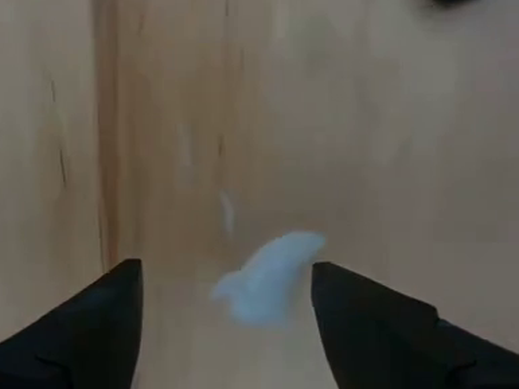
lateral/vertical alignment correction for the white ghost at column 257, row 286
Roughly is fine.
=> Right by 1cm, then down by 1cm.
